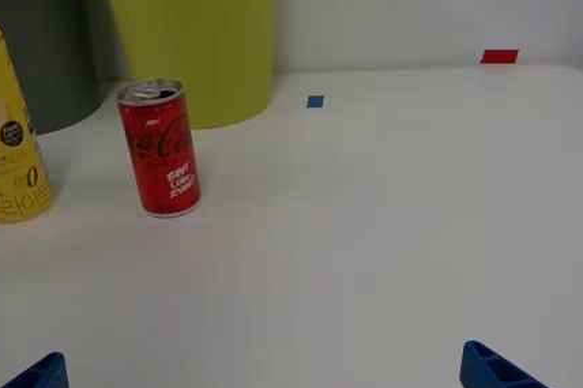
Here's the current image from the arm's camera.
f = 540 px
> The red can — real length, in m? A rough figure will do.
0.11
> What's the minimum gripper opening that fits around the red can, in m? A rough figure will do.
0.05
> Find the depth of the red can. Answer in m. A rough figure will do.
0.40
